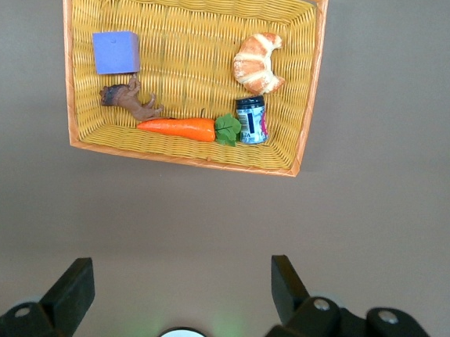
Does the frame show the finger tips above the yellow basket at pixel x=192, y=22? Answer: No.
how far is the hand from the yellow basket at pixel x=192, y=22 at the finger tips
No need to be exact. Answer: 45 cm.
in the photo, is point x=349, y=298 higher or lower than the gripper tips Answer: Lower.
